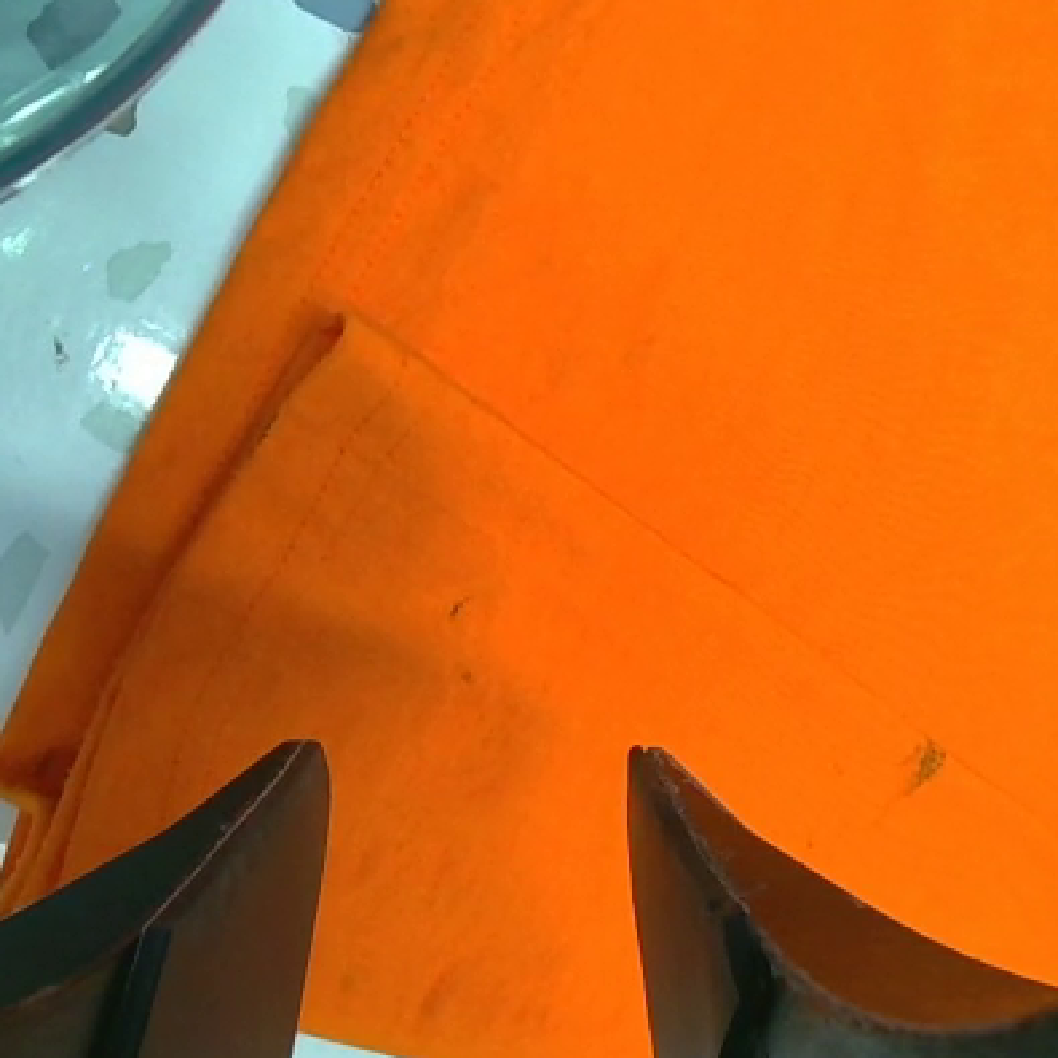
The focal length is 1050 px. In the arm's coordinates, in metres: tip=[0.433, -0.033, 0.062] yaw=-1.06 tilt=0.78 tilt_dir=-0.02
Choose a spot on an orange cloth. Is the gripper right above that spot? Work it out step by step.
Orange cloth: pixel (826, 349)
Spot straight below the gripper: (363, 682)
Gap right in the image ≈ 0.107 m
Gap up in the image ≈ 0.062 m
Image right, in the arm's axes = (cos(yaw), sin(yaw)) = (cos(-1.06), sin(-1.06)) = (0.489, -0.872)
Image up, in the arm's axes = (-sin(yaw), cos(yaw)) = (0.872, 0.489)
Move = gap right * image right + gap up * image up = 0.107 * (0.489, -0.872) + 0.062 * (0.872, 0.489) = (0.106, -0.063) m
Target = tip + move = (0.433, -0.033) + (0.106, -0.063) = (0.539, -0.096) m
Distance to move = sqrt(0.106^2 + (-0.063)^2) = 0.123 m
Lined up (within 0.02 m)? 0.123 >= 0.02, so no
